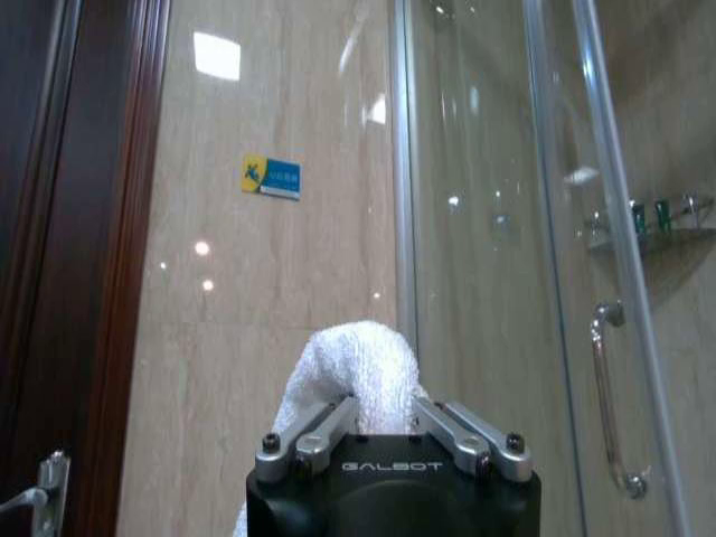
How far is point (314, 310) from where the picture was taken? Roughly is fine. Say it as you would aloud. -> seventy-six centimetres
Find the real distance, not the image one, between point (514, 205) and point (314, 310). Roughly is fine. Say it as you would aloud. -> forty-one centimetres
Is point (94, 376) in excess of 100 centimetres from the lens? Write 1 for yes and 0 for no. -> 0
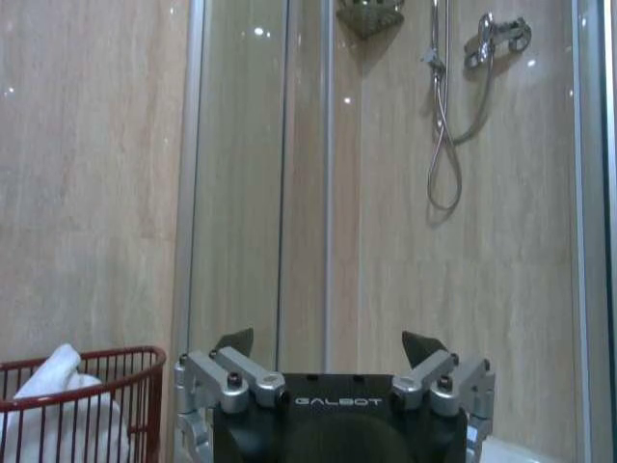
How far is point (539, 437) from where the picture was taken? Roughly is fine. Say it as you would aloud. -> ninety-nine centimetres
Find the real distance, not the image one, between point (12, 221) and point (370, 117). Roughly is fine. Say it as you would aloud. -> one hundred thirty centimetres
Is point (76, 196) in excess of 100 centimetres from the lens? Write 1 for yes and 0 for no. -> 0
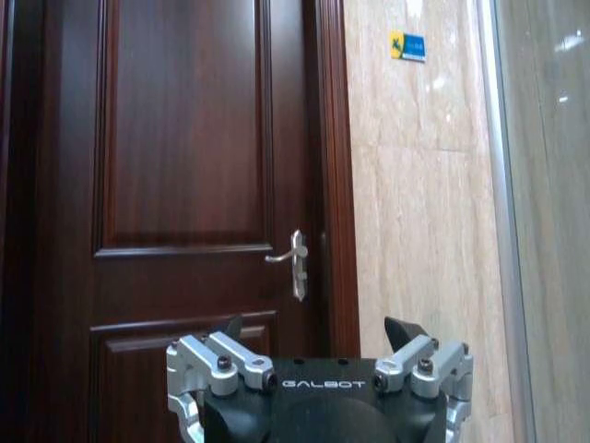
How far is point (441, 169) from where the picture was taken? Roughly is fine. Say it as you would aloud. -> ninety-one centimetres
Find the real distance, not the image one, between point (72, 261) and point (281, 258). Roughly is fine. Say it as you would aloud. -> fifty centimetres
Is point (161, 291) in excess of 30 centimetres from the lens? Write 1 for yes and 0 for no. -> 1
